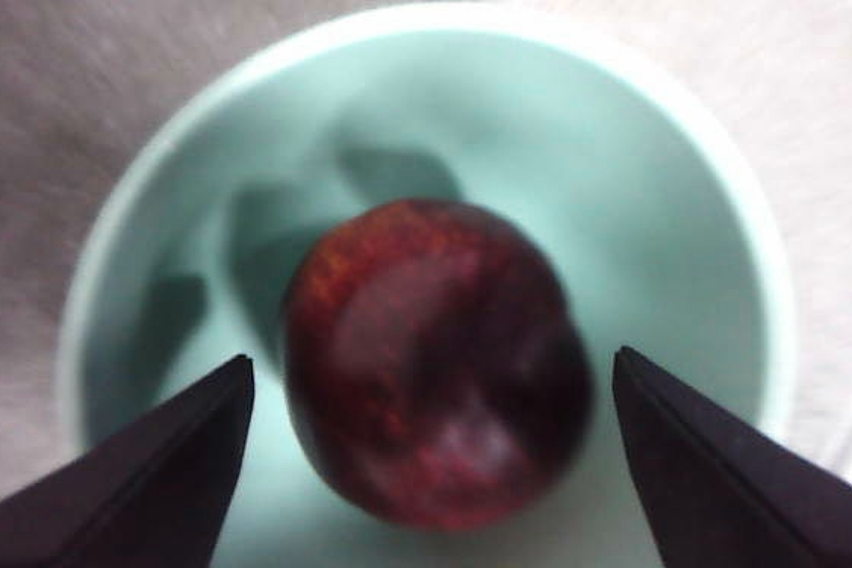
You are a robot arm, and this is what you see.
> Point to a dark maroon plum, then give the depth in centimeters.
(x=433, y=364), 11.0 cm
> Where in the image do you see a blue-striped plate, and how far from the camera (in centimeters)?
Not in this picture.
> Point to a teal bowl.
(x=630, y=167)
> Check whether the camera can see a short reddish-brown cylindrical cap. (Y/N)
N.
